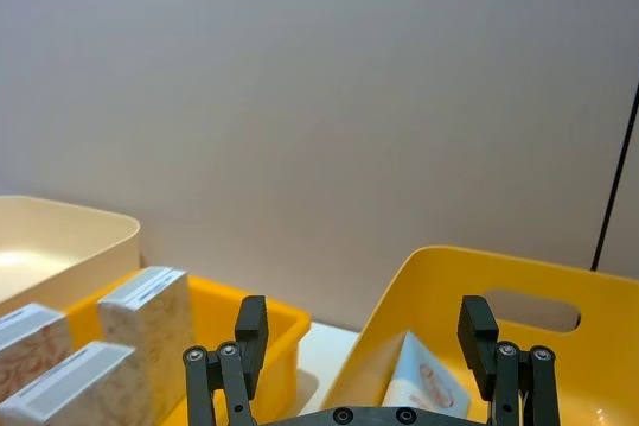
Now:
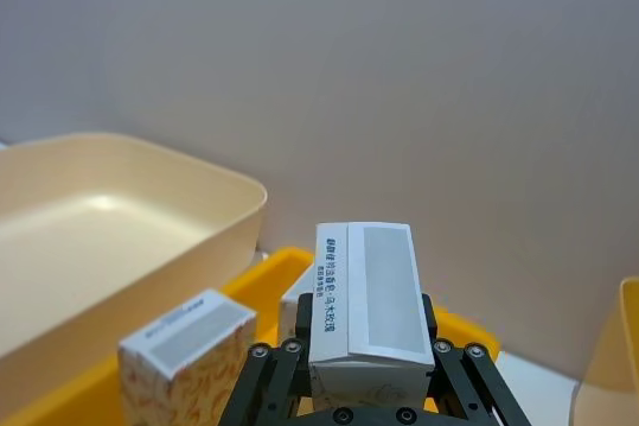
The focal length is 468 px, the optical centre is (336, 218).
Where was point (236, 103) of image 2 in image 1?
[104, 152]
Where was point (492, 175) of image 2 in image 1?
[312, 178]
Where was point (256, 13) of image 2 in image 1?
[104, 73]
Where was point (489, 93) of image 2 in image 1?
[291, 110]
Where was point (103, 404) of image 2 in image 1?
out of view
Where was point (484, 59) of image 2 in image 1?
[281, 83]
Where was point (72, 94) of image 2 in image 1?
out of view
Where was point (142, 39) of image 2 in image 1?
[19, 108]
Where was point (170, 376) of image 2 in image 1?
out of view
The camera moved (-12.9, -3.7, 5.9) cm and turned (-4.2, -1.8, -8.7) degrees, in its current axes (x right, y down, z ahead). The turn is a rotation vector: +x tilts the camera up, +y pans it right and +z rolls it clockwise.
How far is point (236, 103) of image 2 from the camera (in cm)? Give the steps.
In image 1: (104, 152)
Lens distortion: small
Corrected for the turn = (104, 152) rotated by (4.2, 1.8, 8.7) degrees = (134, 84)
Parallax in x = 134 - 236 = -102 px
Pixels from centre = 134 - 336 = -202 px
Depth = (focal length * move right - pixels from centre * move ahead) / parallax = (468 * (-12.9) - (-202) * 5.9) / (-102) = (-6037.2 - (-1191.8)) / (-102) = -4845.4 / (-102) = 47.5 cm
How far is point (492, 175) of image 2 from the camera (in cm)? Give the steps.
In image 1: (312, 178)
Lens distortion: small
Corrected for the turn = (312, 178) rotated by (4.2, 1.8, 8.7) degrees = (336, 141)
Parallax in x = 336 - 492 = -156 px
Pixels from centre = 336 - 336 = 0 px
Depth = (focal length * move right - pixels from centre * move ahead) / parallax = (468 * (-12.9) - 0 * 5.9) / (-156) = (-6037.2 - 0) / (-156) = -6037.2 / (-156) = 38.7 cm
